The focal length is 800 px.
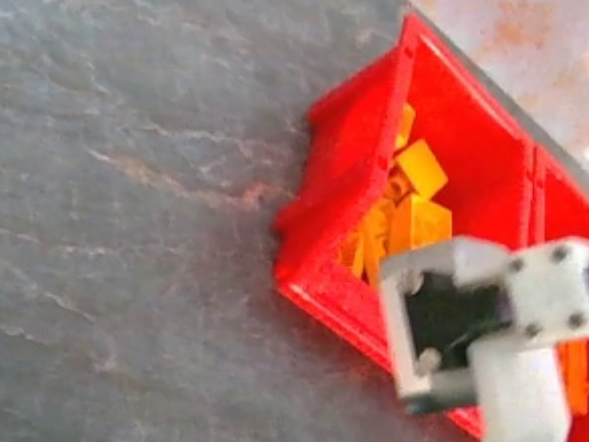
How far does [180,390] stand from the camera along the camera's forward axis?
0.35 metres

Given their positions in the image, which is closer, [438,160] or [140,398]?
[140,398]

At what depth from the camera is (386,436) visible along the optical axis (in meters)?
0.43

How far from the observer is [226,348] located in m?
0.38

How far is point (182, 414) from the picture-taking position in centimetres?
34.5

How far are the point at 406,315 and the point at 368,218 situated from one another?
28.5 centimetres

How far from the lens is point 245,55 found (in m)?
0.48

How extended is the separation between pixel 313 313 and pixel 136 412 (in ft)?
0.34

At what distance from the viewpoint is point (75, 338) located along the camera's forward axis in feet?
1.06

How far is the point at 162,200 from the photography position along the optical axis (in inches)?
15.28

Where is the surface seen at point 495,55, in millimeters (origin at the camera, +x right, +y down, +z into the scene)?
(171, -141, 721)

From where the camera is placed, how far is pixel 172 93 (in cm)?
42.3

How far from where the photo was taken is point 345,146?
43.8cm

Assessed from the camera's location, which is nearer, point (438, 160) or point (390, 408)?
point (390, 408)

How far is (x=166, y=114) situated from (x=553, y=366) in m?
0.27

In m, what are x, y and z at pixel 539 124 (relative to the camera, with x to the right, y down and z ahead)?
(0.227, -0.088, 0.776)

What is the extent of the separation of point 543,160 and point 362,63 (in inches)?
5.54

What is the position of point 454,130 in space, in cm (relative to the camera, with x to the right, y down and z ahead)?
(9.8, -5.5, 50.9)

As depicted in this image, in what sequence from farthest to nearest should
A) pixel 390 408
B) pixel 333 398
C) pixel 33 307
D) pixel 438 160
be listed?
1. pixel 438 160
2. pixel 390 408
3. pixel 333 398
4. pixel 33 307

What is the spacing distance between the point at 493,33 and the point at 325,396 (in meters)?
0.41

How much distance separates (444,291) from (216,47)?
313 mm

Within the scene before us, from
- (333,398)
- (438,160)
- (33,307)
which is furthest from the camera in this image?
(438,160)
